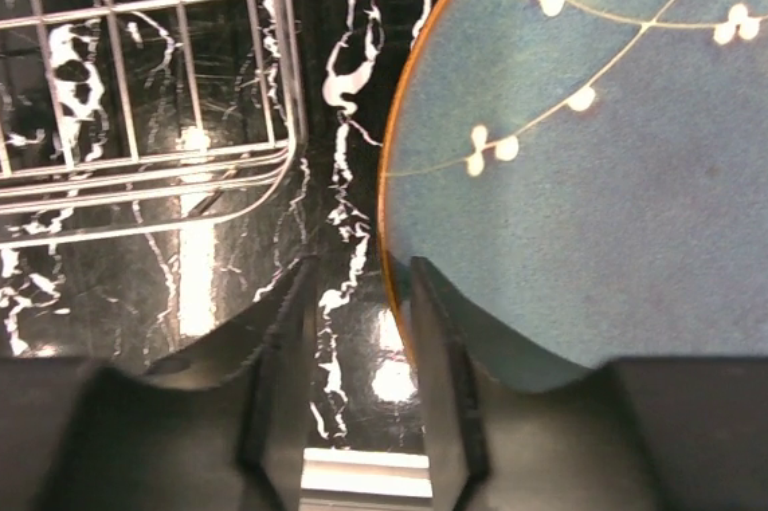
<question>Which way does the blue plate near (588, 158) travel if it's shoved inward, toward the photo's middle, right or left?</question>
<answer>left</answer>
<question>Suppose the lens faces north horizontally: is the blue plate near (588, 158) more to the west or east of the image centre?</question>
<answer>east</answer>
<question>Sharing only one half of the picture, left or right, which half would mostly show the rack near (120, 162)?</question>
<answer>left</answer>
